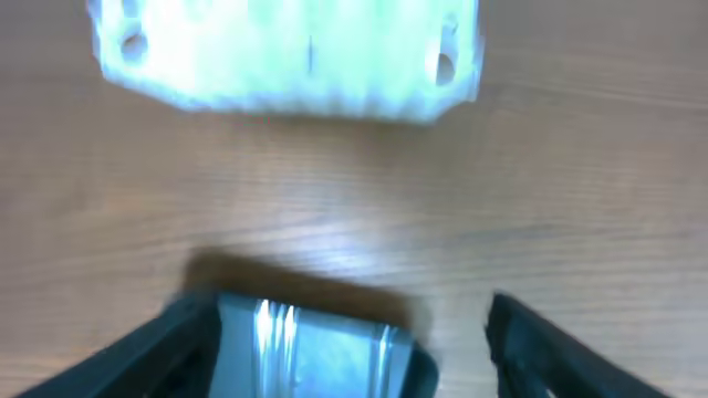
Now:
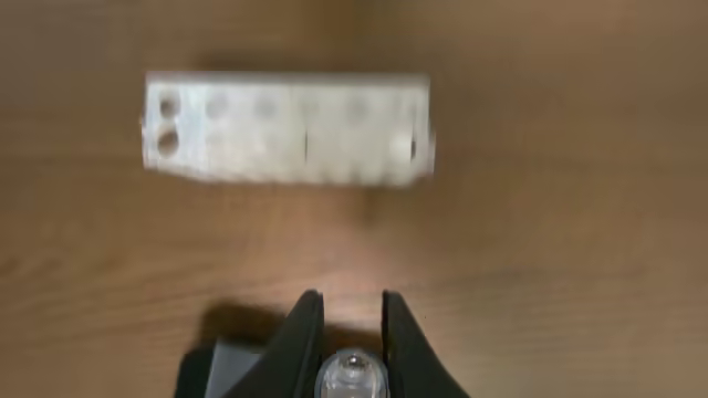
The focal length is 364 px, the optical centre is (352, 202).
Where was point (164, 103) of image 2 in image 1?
out of view
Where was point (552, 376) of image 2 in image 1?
[573, 342]
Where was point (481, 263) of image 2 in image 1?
[506, 217]
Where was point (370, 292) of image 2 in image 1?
[377, 245]
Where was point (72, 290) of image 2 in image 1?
[32, 231]
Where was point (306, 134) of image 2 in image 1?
[313, 40]
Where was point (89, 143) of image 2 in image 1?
[41, 55]
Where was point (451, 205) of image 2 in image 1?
[477, 148]
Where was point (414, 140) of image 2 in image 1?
[446, 53]
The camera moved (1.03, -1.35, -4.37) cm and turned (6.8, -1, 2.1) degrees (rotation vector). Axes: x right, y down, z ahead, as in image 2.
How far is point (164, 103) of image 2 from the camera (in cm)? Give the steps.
Match in image 1: out of view, so can't triangulate
Estimated depth ≈ 22.6 cm
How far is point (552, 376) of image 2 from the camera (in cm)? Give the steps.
Match in image 1: (573, 342)
Lens distortion: small
Corrected for the turn = (573, 342) rotated by (-6.8, 1, -2.1) degrees = (600, 387)
Disparity in x = 600 - 552 = 48 px
Pixels from centre = 600 - 352 = 248 px
Depth = (focal length · move right - pixels from centre · move ahead) / disparity = (364 · 1.03 - 248 · (-4.37)) / 48 = (374.92 - (-1083.76)) / 48 = 1458.68 / 48 = 30.4 cm
